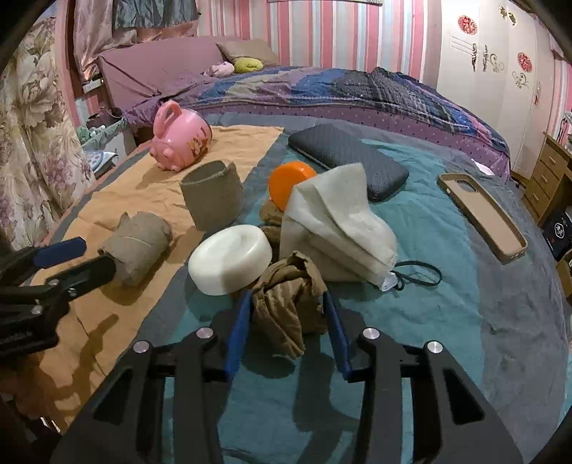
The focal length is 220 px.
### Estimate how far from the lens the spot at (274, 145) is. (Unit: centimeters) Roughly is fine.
28 centimeters

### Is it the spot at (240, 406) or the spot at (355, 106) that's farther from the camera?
the spot at (355, 106)

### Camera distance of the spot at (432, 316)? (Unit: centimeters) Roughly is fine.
12 centimeters

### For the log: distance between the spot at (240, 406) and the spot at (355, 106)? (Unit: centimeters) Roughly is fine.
83 centimeters

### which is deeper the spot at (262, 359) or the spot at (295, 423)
the spot at (262, 359)

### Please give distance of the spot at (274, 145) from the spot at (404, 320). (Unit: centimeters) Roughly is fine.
26 centimeters

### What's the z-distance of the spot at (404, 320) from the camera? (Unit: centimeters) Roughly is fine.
12 centimeters

